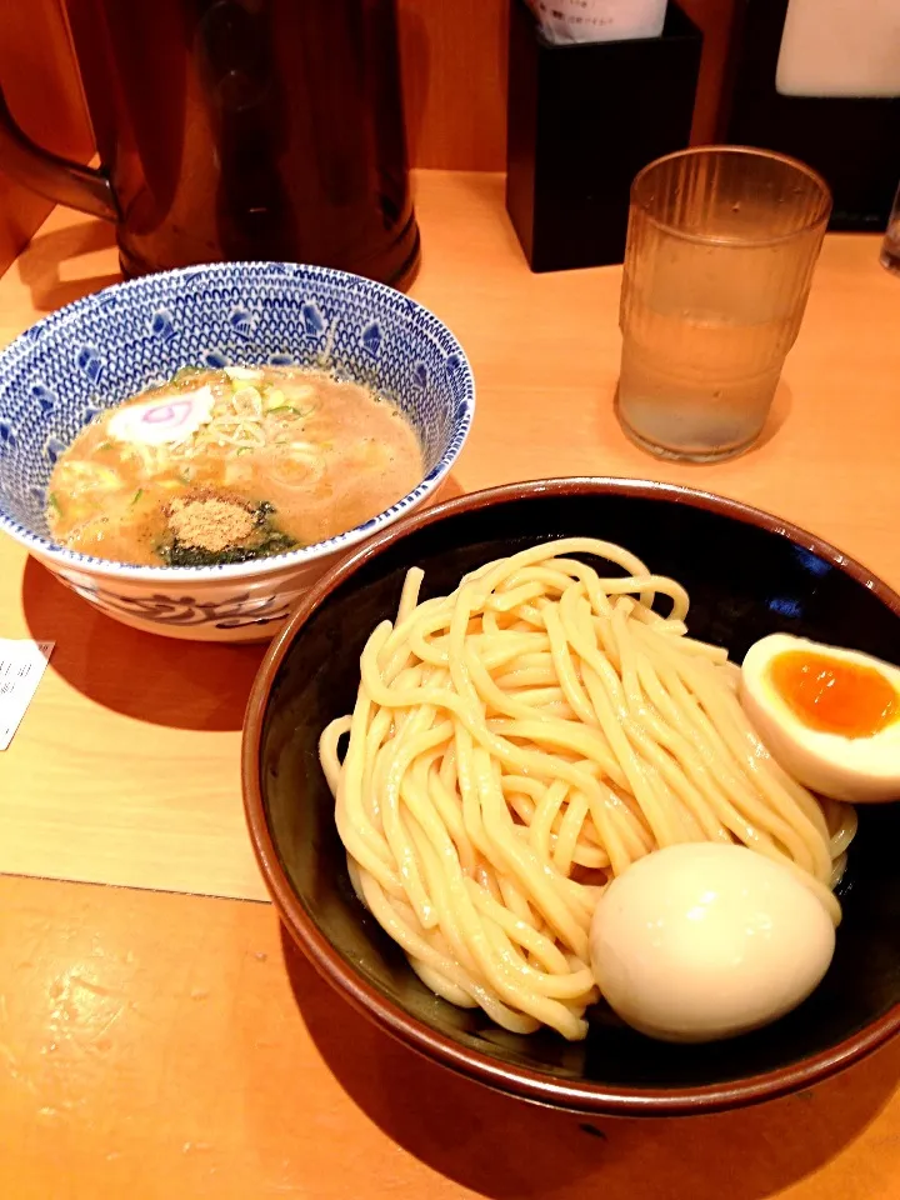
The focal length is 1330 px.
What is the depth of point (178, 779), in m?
0.38
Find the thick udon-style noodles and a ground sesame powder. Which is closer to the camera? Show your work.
Thick udon-style noodles: at (545, 774), depth ≈ 33.6 cm
Ground sesame powder: at (210, 523), depth ≈ 40.8 cm
Comparison: 33.6 < 40.8
Answer: thick udon-style noodles
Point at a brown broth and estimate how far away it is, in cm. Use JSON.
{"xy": [231, 461], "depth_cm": 43.3}
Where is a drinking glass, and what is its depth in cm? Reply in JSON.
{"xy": [714, 294], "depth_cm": 44.6}
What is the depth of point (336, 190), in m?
0.48
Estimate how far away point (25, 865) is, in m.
0.36
